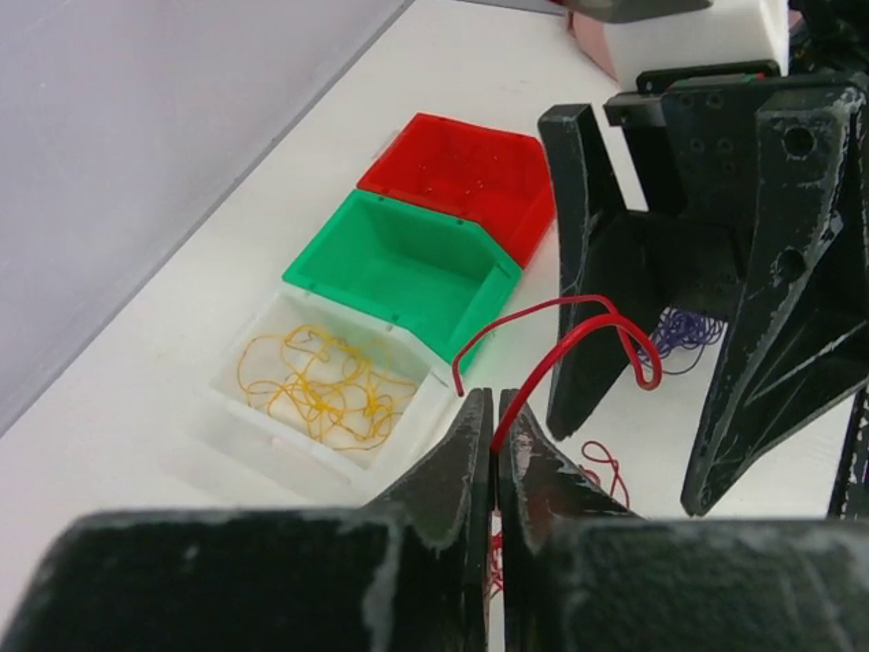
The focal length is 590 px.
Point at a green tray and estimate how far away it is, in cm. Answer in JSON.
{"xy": [399, 260], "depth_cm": 62.1}
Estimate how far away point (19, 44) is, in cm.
50.9
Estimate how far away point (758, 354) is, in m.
0.170
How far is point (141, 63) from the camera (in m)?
0.605
